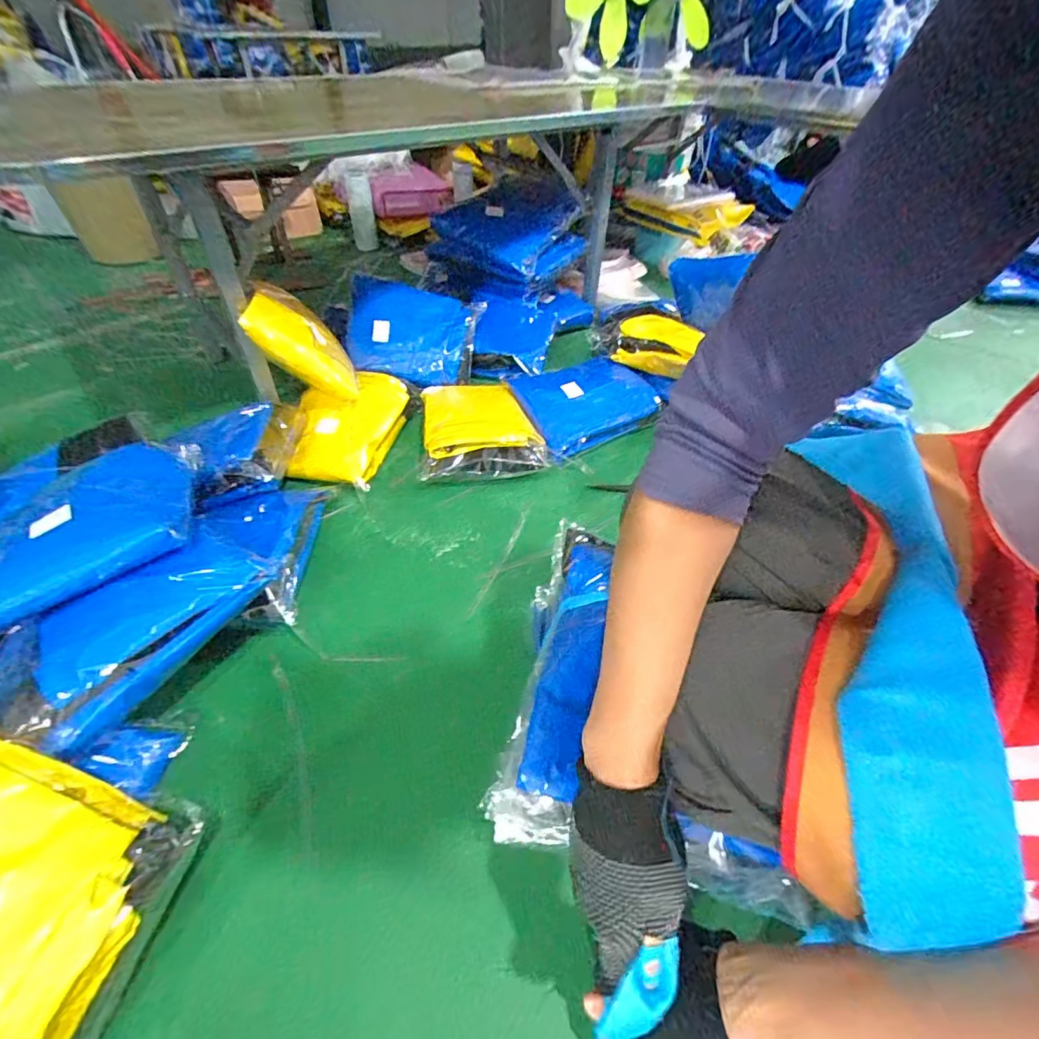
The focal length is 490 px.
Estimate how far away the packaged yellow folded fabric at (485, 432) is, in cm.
90.0
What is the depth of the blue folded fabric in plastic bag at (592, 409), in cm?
96.2
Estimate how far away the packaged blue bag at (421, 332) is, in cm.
97.2
